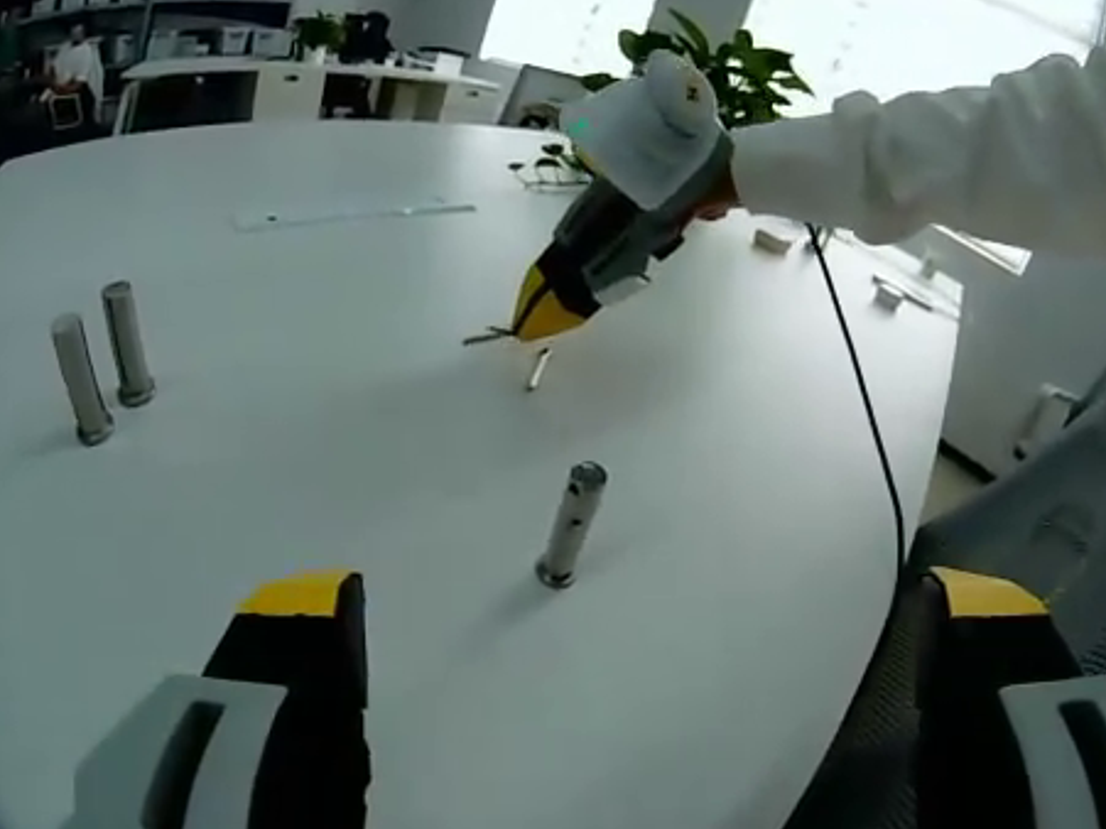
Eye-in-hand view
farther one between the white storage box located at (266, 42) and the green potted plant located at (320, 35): the white storage box
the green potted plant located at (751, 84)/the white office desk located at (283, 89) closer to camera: the green potted plant
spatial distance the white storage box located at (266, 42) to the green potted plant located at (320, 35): 190.0 cm
